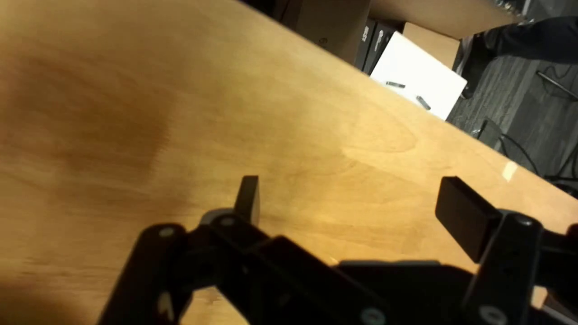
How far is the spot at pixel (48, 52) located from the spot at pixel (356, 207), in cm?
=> 26
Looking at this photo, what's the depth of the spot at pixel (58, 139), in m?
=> 0.20
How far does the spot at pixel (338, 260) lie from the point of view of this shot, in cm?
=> 33
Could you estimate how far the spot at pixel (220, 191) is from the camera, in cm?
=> 25
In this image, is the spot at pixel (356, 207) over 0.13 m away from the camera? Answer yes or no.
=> yes
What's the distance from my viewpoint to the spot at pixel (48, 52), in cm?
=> 19
